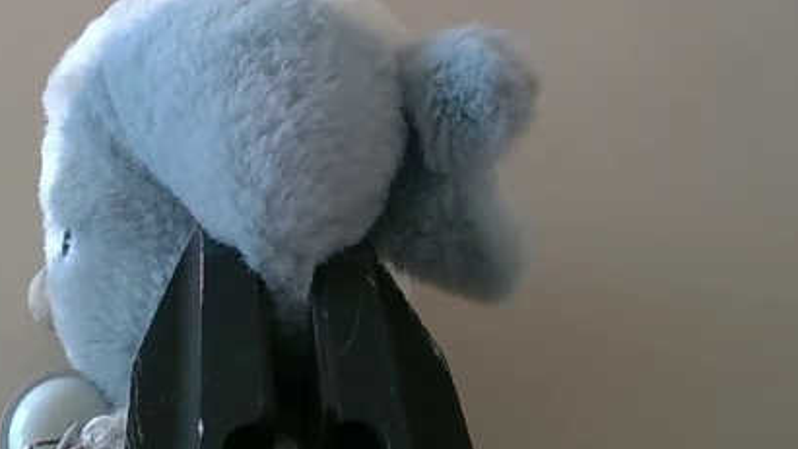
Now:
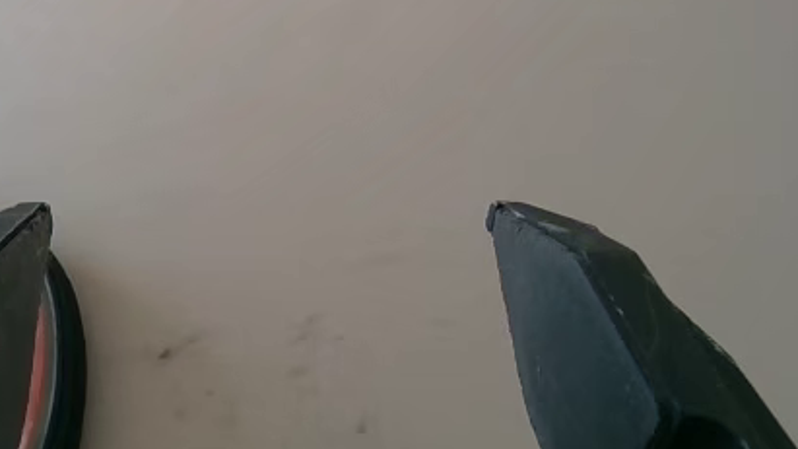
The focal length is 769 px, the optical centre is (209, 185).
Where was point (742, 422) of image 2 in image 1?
on the gripper
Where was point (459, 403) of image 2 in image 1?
out of view
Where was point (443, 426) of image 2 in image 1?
out of view
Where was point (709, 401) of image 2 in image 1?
on the gripper
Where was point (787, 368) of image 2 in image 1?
out of view
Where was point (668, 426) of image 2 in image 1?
on the gripper
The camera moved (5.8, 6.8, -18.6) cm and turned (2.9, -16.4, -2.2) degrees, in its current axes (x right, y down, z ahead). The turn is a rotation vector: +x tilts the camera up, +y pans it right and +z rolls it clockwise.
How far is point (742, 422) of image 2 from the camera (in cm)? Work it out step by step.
Match in image 1: it moves with the camera, so can't triangulate
Depth: about 7.5 cm
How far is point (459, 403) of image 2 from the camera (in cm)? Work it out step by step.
Match in image 1: out of view, so can't triangulate
Depth: about 21.8 cm
